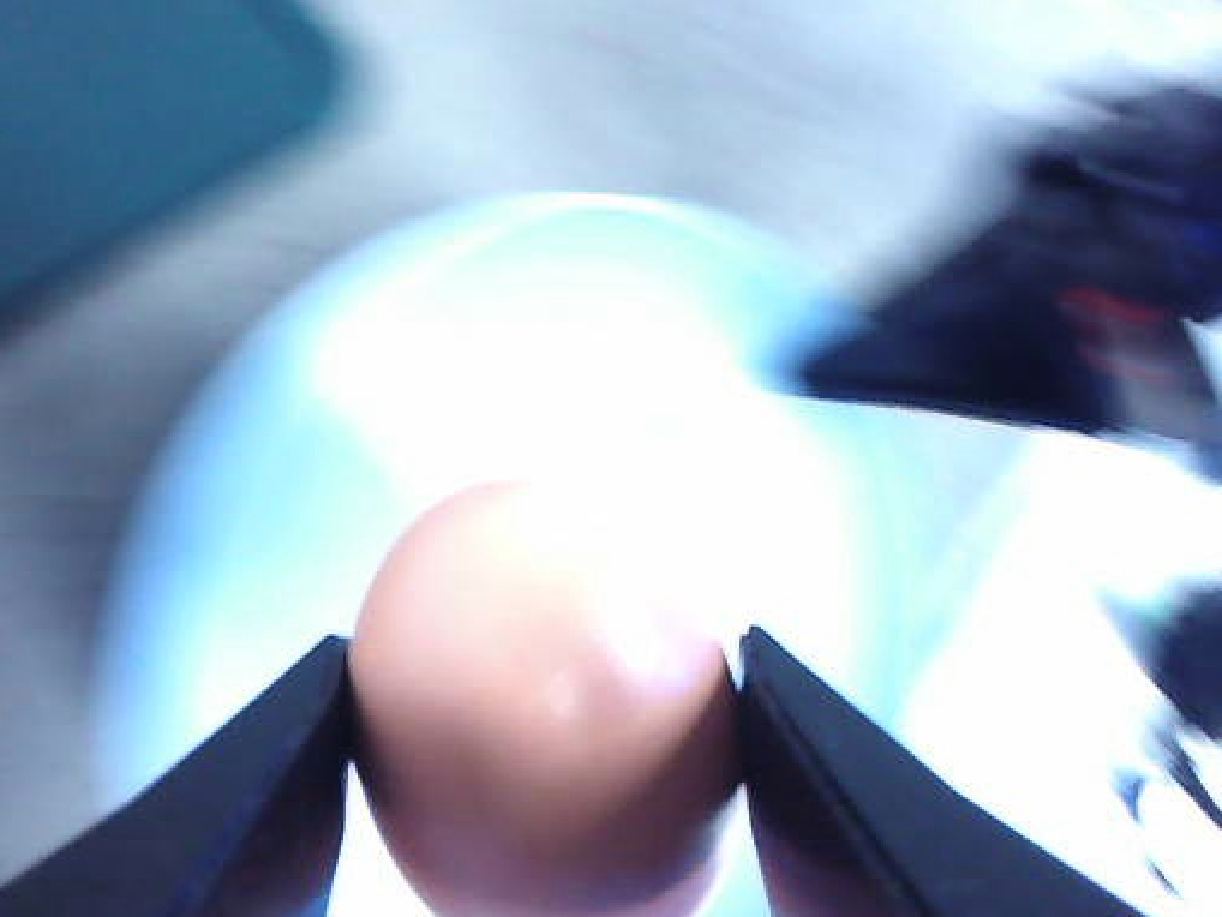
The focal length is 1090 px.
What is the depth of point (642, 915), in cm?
10.2
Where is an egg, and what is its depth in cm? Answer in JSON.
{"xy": [548, 740], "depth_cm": 9.8}
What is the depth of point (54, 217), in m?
0.344
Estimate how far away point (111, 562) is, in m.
0.317
